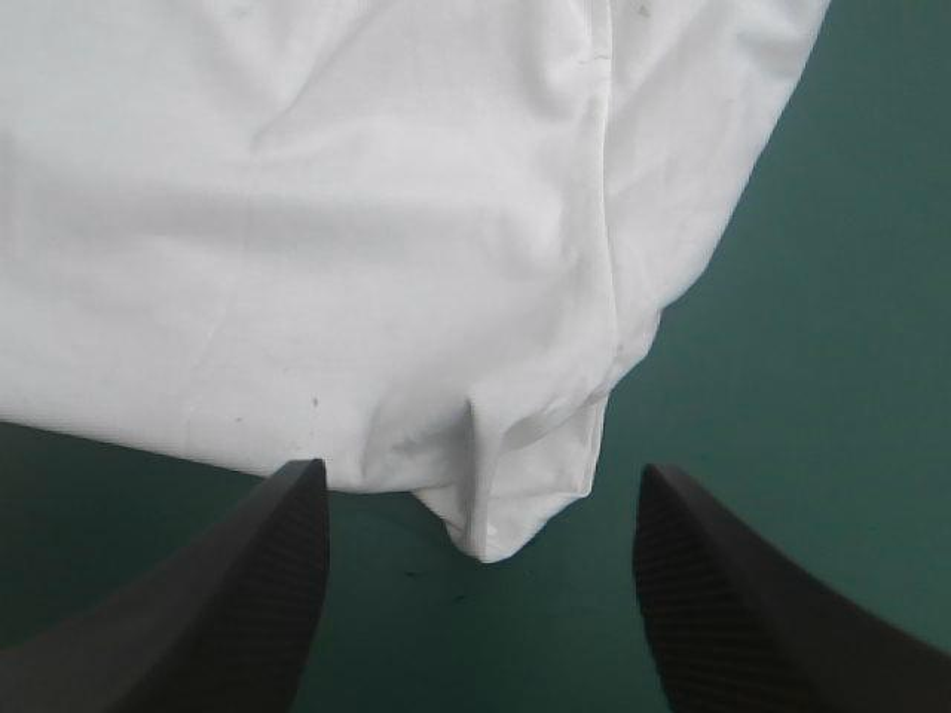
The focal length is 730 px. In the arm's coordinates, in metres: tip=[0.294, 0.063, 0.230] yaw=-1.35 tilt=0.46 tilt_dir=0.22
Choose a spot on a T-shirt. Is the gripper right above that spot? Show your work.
T-shirt: at (381, 238)
Where the gripper would land: (476, 456)
Gap right in the image ≈ -0.035 m
Gap up in the image ≈ 0.076 m
Image right, in the arm's axes = (cos(yaw), sin(yaw)) = (cos(-1.35), sin(-1.35)) = (0.219, -0.976)
Image up, in the arm's axes = (-sin(yaw), cos(yaw)) = (0.976, 0.219)
Move = gap right × image right + gap up × image up = -0.035 × (0.219, -0.976) + 0.076 × (0.976, 0.219) = (0.067, 0.051) m
Target = tip + move = (0.294, 0.063) + (0.067, 0.051) = (0.361, 0.114) m
Distance to move = √(0.067² + 0.051²) = 0.084 m
Lined up (within 0.02 m)? 0.084 ≥ 0.02, so no
